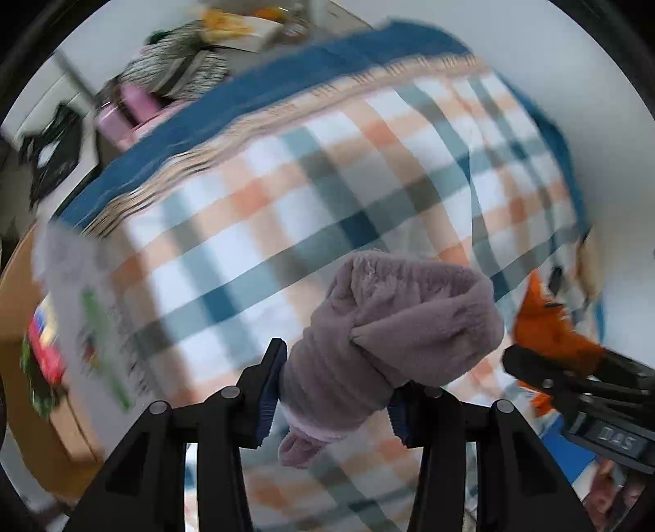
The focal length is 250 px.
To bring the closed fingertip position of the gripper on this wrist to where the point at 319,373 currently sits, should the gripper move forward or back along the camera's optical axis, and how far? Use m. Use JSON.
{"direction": "back", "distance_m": 0.050}

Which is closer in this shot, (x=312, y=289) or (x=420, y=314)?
(x=420, y=314)

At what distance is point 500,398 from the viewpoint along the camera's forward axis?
245 millimetres

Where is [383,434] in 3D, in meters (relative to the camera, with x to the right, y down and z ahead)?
(0.056, 0.160, 0.217)

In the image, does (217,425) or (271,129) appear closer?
(217,425)

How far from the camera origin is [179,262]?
8.27 inches

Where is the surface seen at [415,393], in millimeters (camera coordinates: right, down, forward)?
(30, 40, 78)

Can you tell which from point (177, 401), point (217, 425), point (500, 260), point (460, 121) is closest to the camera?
point (217, 425)

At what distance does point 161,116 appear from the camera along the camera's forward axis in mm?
600

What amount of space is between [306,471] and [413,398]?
0.213 metres

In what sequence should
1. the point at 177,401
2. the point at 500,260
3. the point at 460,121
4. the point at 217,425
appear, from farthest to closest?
1. the point at 500,260
2. the point at 460,121
3. the point at 177,401
4. the point at 217,425

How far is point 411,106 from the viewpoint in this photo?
0.223 m

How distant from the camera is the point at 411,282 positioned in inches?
2.95

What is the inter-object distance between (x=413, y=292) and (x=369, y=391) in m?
0.035

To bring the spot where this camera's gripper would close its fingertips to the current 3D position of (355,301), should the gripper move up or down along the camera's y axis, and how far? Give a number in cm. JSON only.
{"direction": "up", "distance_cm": 2.7}

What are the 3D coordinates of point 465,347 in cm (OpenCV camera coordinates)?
(3.9, 2.0, 6.2)

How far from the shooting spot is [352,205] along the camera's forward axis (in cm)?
22.5

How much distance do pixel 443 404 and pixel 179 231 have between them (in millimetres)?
249

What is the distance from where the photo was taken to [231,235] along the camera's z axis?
0.217 m

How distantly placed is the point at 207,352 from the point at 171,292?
2.65 inches

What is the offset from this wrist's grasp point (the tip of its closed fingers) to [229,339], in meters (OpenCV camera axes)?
(-0.091, 0.020, 0.080)

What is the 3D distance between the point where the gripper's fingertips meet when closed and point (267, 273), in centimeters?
11.0

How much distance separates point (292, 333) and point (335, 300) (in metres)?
0.140

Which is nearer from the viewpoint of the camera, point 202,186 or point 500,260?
point 202,186

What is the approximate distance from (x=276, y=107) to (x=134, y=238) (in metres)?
0.211

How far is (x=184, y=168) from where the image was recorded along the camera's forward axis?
0.710 feet

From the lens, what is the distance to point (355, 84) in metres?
0.228
